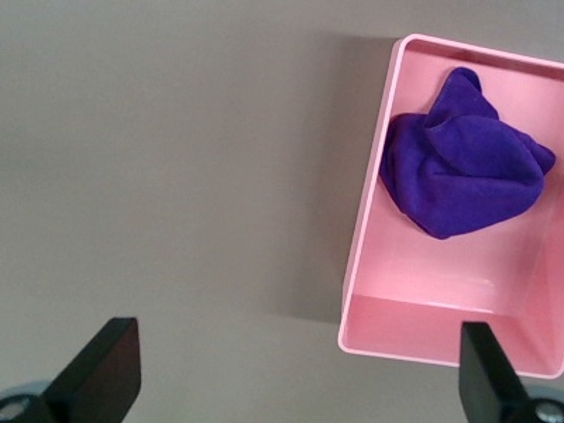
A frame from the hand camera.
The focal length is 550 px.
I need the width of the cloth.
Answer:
0.150 m
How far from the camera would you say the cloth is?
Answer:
0.574 m
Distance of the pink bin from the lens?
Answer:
0.644 m
